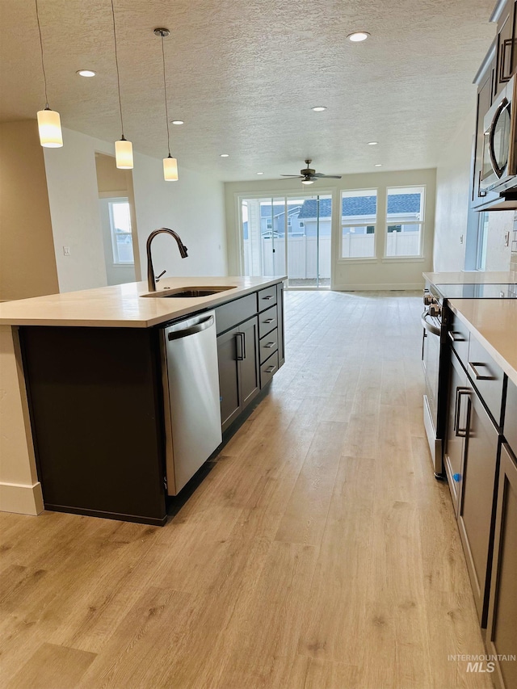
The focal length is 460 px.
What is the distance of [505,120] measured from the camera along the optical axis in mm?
1783

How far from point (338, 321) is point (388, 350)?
1842mm

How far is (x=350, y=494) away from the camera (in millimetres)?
2166

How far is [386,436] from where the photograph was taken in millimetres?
2787

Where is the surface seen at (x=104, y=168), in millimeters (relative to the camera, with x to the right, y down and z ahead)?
(-2847, -3257, 8438)

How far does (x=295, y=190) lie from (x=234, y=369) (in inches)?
340

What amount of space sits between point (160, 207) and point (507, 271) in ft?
19.5

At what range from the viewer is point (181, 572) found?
5.48ft

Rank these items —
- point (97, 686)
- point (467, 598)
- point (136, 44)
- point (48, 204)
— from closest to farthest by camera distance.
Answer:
point (97, 686), point (467, 598), point (136, 44), point (48, 204)

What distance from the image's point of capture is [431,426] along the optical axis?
243cm

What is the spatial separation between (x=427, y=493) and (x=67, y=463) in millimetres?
1662

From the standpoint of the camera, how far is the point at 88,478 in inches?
79.5

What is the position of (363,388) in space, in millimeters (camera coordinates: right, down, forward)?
(849, 358, 3676)

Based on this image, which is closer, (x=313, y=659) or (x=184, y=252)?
(x=313, y=659)

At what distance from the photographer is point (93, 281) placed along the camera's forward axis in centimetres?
628

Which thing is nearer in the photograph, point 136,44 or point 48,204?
point 136,44

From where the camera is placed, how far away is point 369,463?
2.47m

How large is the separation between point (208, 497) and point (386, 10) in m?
3.20

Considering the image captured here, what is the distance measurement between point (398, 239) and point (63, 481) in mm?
9636

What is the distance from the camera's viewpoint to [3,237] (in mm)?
5660

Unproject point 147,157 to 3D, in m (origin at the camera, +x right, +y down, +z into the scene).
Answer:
(-1.79, -3.02, 7.36)

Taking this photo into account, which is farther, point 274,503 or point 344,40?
point 344,40

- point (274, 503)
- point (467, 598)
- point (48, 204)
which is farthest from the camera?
point (48, 204)
